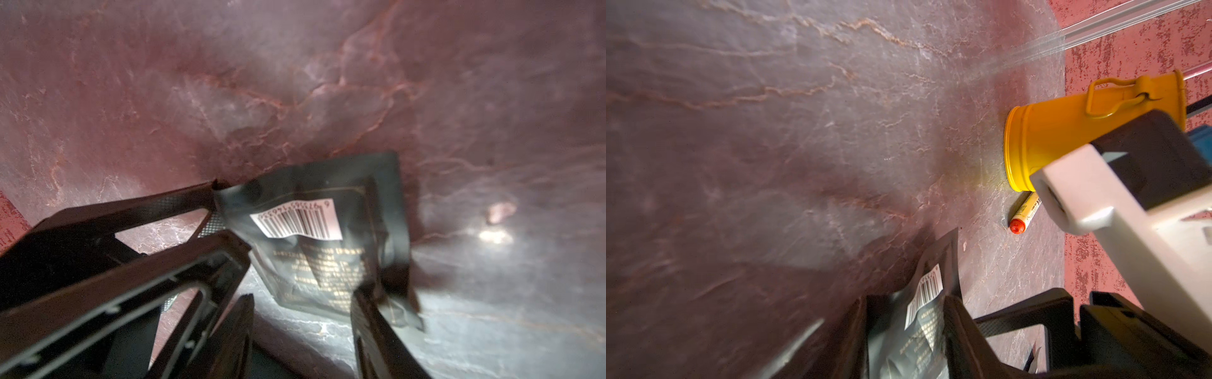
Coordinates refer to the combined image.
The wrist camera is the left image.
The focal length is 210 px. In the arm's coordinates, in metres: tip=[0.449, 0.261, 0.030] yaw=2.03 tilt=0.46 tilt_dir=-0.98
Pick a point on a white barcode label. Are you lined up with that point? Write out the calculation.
White barcode label: pixel (300, 220)
Where the gripper would land: (314, 279)
Error right in the image ≈ -0.007 m
Error up in the image ≈ 0.035 m
Image right, in the arm's axes = (cos(yaw), sin(yaw)) = (cos(2.03), sin(2.03)) = (-0.443, 0.896)
Image up, in the arm's axes = (-sin(yaw), cos(yaw)) = (-0.896, -0.443)
Move = error right × image right + error up × image up = -0.007 × (-0.443, 0.896) + 0.035 × (-0.896, -0.443) = (-0.028, -0.022) m
Target = tip + move = (0.449, 0.261) + (-0.028, -0.022) = (0.421, 0.239) m
Distance to move = √((-0.028)² + (-0.022)²) = 0.036 m
Lined up (within 0.02 m)? 0.036 ≥ 0.02, so no
